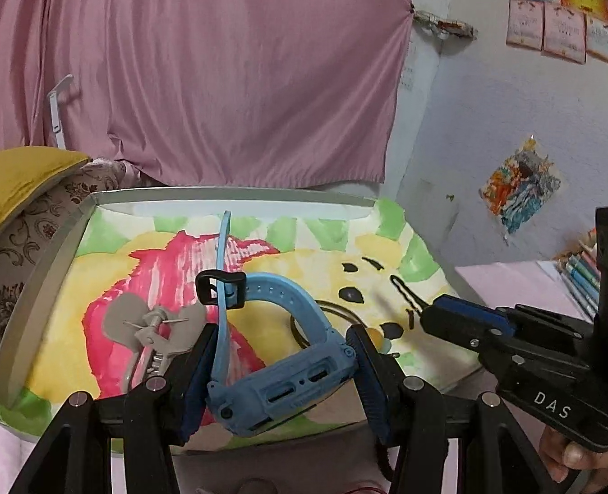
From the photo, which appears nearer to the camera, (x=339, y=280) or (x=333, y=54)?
(x=339, y=280)

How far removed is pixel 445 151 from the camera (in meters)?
1.20

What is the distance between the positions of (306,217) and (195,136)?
970 millimetres

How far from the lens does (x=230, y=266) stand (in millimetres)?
227

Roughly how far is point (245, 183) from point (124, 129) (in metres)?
0.63

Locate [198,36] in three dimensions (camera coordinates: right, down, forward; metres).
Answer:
(-0.387, -0.829, 0.790)

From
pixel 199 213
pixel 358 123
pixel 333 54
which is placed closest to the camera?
pixel 199 213

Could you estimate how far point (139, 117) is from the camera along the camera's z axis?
92.7 cm

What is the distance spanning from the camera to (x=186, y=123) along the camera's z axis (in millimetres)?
1015

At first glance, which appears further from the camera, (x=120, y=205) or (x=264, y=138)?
(x=264, y=138)

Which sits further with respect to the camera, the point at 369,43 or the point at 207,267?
the point at 369,43

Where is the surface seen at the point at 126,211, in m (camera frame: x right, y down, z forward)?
(-0.189, -0.040, 0.252)

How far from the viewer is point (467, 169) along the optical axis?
1.07 meters

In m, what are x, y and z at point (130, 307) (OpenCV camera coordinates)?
(-0.087, 0.030, 0.117)

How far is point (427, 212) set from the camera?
1341mm

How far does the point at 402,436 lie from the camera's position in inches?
2.42

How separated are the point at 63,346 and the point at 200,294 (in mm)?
117

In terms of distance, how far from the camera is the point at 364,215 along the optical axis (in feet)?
1.15

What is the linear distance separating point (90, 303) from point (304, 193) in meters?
0.25

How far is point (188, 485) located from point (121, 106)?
126.1 cm

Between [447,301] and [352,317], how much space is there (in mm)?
76

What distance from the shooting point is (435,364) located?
0.18 m

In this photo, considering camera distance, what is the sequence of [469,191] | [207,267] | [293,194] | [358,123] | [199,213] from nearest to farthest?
[207,267], [199,213], [293,194], [469,191], [358,123]
